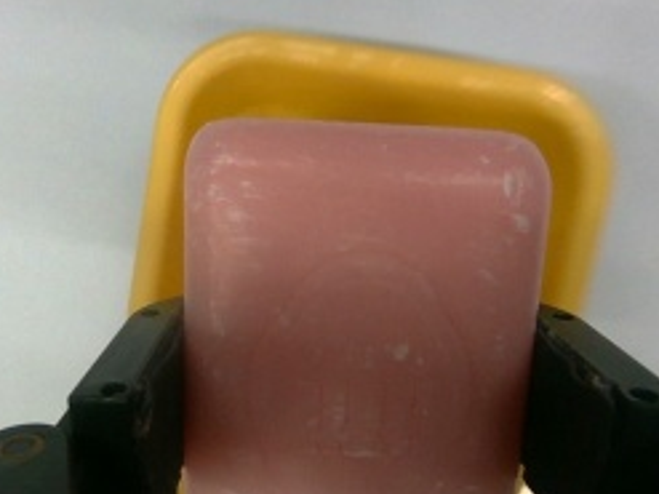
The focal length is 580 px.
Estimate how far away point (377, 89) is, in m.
0.118
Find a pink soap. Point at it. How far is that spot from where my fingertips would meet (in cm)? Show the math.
Where the fingertips would meet: at (335, 348), depth ≈ 11.2 cm
Pink soap: at (366, 225), depth ≈ 7.0 cm
Forward = object depth - fingertip depth = 7.0 - 11.2 = -4.2 cm
Right of the fingertips ≈ 0.0 cm
Down from the fingertips ≈ -1.7 cm
Total distance = √(forward² + right² + down²) = √((-4.2)² + 0.0² + (-1.7)²) = 4.5 cm
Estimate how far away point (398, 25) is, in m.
0.147
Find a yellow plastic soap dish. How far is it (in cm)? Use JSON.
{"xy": [265, 73], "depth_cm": 11.9}
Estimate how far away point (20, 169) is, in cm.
16.0
